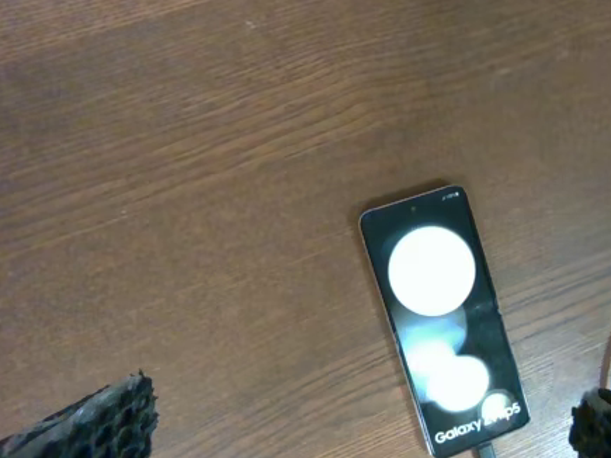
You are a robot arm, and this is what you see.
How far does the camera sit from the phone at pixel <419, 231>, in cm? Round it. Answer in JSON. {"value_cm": 29}
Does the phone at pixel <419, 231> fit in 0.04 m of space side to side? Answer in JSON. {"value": false}
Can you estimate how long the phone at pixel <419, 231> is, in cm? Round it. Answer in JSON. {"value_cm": 16}
